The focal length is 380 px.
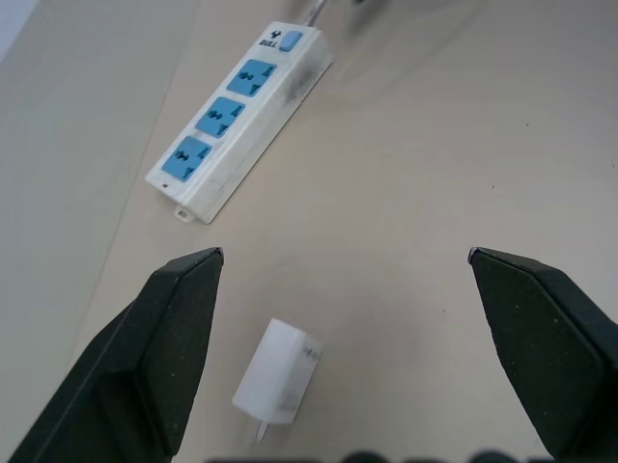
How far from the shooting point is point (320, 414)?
0.659 ft

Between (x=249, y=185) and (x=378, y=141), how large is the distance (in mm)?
99

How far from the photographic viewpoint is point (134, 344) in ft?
0.20

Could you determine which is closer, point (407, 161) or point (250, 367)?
point (250, 367)

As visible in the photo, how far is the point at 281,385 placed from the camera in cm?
18.9

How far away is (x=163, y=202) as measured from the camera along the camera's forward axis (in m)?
0.31

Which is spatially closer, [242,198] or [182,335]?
[182,335]

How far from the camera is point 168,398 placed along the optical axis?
0.221 feet

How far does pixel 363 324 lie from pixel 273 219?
3.89 inches

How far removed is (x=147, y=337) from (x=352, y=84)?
0.27 metres

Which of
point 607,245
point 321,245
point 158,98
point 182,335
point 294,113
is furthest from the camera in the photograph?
point 158,98

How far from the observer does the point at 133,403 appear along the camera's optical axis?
0.200 feet

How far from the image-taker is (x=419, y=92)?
10.29 inches

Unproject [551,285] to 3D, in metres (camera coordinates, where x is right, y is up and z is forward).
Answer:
(0.046, -0.010, 0.072)

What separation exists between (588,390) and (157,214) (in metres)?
0.30

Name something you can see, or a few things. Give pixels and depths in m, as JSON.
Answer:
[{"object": "charger", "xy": [278, 370], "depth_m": 0.190}]

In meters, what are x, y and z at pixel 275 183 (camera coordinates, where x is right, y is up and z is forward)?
(-0.024, 0.036, 0.278)

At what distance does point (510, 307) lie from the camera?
0.09 m
